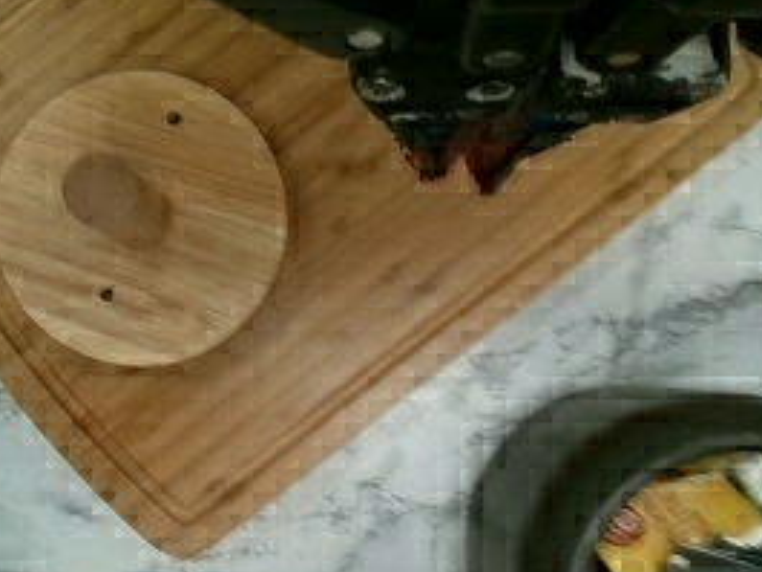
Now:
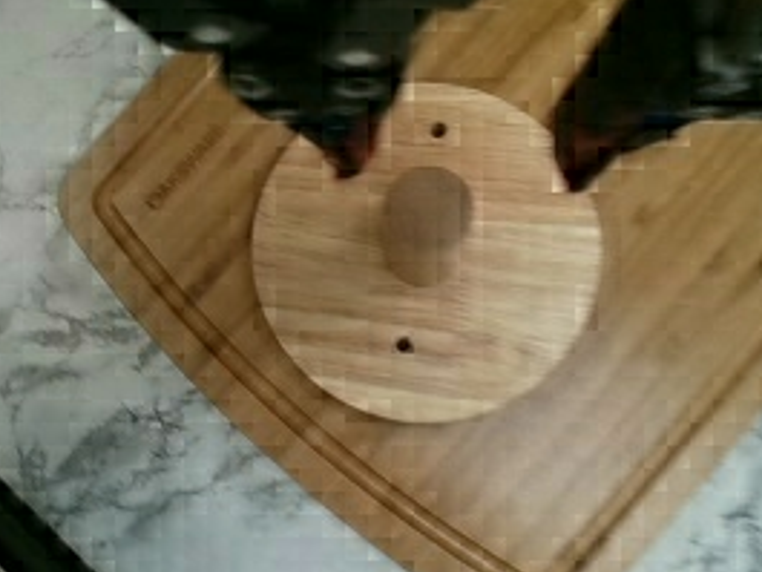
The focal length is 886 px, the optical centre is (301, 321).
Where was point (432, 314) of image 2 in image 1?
[135, 274]
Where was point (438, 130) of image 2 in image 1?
[174, 119]
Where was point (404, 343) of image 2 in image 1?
[106, 294]
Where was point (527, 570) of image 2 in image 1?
[180, 496]
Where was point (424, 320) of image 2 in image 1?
[127, 278]
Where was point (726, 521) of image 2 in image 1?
[358, 487]
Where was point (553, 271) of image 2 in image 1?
[240, 257]
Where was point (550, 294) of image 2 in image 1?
[235, 277]
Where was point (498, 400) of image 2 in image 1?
[174, 356]
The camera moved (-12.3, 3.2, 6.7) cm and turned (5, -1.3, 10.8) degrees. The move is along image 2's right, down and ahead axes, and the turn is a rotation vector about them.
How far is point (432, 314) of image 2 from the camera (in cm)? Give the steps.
Same point in image 1: (135, 274)
Lens distortion: small
With the camera's turn undone = (135, 274) rotated by (-5, 1.3, -10.8) degrees = (157, 381)
Parallax in x = 157 - 432 = -275 px
Pixels from centre = 157 - 301 = -144 px
Depth = (focal length · move right - pixels from centre · move ahead) / parallax = (886 · (-12.3) - (-144) · 6.7) / (-275) = (-10897.8 - (-964.8)) / (-275) = -9933 / (-275) = 36.1 cm
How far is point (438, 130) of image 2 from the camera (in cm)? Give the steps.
Same point in image 1: (174, 119)
Lens distortion: small
With the camera's turn undone = (174, 119) rotated by (-5, 1.3, -10.8) degrees = (168, 224)
Parallax in x = 168 - 438 = -270 px
Pixels from centre = 168 - 301 = -133 px
Depth = (focal length · move right - pixels from centre · move ahead) / parallax = (886 · (-12.3) - (-133) · 6.7) / (-270) = (-10897.8 - (-891.1)) / (-270) = -10006.7 / (-270) = 37.1 cm
